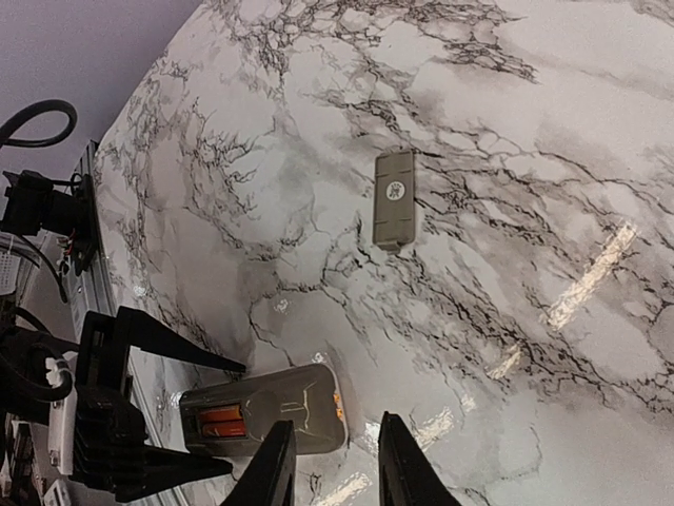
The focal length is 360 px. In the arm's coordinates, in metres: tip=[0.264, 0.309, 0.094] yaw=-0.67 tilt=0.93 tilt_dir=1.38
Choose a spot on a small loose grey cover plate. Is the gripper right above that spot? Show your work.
Small loose grey cover plate: pixel (395, 198)
Where the gripper would land: (426, 402)
Offset right in the image ≈ -0.009 m
Offset up in the image ≈ 0.109 m
Image right, in the arm's axes = (cos(yaw), sin(yaw)) = (cos(-0.67), sin(-0.67)) = (0.784, -0.621)
Image up, in the arm's axes = (-sin(yaw), cos(yaw)) = (0.621, 0.784)
Move = offset right × image right + offset up × image up = -0.009 × (0.784, -0.621) + 0.109 × (0.621, 0.784) = (0.061, 0.091) m
New position = tip + move = (0.264, 0.309) + (0.061, 0.091) = (0.325, 0.400) m
Length of the move = √(0.061² + 0.091²) = 0.110 m
Lined up (within 0.02 m)? 0.110 ≥ 0.02, so no
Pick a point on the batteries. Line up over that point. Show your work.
Batteries: pixel (219, 422)
Where the gripper would land: (426, 402)
Offset right in the image ≈ -0.125 m
Offset up in the image ≈ -0.018 m
Image right, in the arm's axes = (cos(yaw), sin(yaw)) = (cos(-0.67), sin(-0.67)) = (0.784, -0.621)
Image up, in the arm's axes = (-sin(yaw), cos(yaw)) = (0.621, 0.784)
Move = offset right × image right + offset up × image up = -0.125 × (0.784, -0.621) + (-0.018) × (0.621, 0.784) = (-0.109, 0.064) m
New position = tip + move = (0.264, 0.309) + (-0.109, 0.064) = (0.155, 0.373) m
Length of the move = √((-0.109)² + 0.064²) = 0.126 m
Already lined up (within 0.02 m)? 0.126 ≥ 0.02, so no
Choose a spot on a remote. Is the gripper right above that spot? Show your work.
Remote: pixel (279, 406)
Where the gripper would land: (426, 402)
Offset right in the image ≈ -0.076 m
Offset up in the image ≈ -0.003 m
Image right, in the arm's axes = (cos(yaw), sin(yaw)) = (cos(-0.67), sin(-0.67)) = (0.784, -0.621)
Image up, in the arm's axes = (-sin(yaw), cos(yaw)) = (0.621, 0.784)
Move = offset right × image right + offset up × image up = -0.076 × (0.784, -0.621) + (-0.003) × (0.621, 0.784) = (-0.061, 0.045) m
New position = tip + move = (0.264, 0.309) + (-0.061, 0.045) = (0.203, 0.354) m
Length of the move = √((-0.061)² + 0.045²) = 0.076 m
Lined up (within 0.02 m)? 0.076 ≥ 0.02, so no
